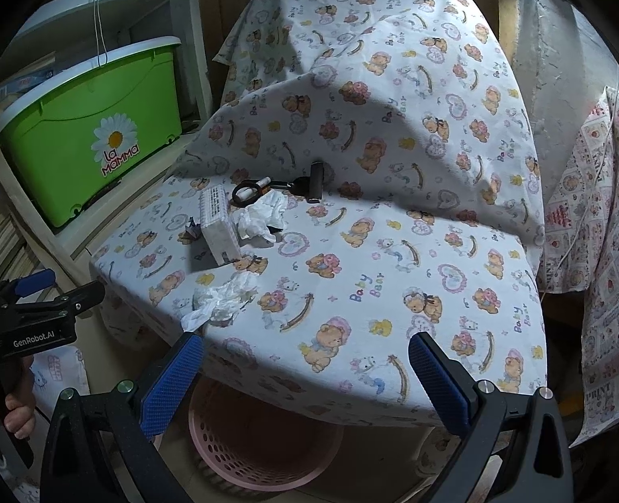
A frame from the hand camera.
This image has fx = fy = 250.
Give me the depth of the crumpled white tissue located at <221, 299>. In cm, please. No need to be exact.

It's about 20cm away.

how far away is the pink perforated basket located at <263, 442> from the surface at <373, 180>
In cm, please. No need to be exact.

About 55cm.

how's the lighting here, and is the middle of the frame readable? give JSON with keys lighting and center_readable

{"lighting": "dim and uneven, with shadows around the edges", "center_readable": true}

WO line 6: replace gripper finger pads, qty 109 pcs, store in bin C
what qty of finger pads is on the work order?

109 pcs

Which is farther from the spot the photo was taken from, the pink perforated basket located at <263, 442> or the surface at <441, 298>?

The pink perforated basket located at <263, 442> is further.

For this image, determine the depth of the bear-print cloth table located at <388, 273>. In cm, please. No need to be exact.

Around 22cm.

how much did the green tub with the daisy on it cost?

Can't tell from the photo.

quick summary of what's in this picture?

A gripper's two blue-padded jaws face a surface draped in teddy-bear print cloth, with crumpled white tissues, a small box and a black item on it, a green daisy tub to the left and a pink basket below.

